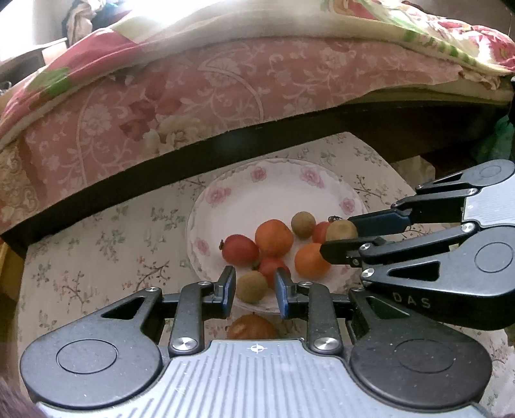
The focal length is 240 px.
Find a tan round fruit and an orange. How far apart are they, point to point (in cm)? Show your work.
Tan round fruit: at (303, 222), depth ≈ 23.7 cm
Orange: at (310, 264), depth ≈ 20.5 cm
Gap across the image ≈ 3.6 cm
Depth gap = 23.7 - 20.5 = 3.2 cm
Distance = √(gap across the image² + depth gap²) = √(3.6² + 3.2²) = 4.8 cm
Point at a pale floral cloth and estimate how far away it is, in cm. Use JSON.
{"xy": [129, 247], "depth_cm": 26.1}
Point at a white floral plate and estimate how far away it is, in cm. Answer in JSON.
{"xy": [258, 192], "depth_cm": 28.7}
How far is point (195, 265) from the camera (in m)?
0.21
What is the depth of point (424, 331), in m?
0.05
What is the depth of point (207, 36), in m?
0.22
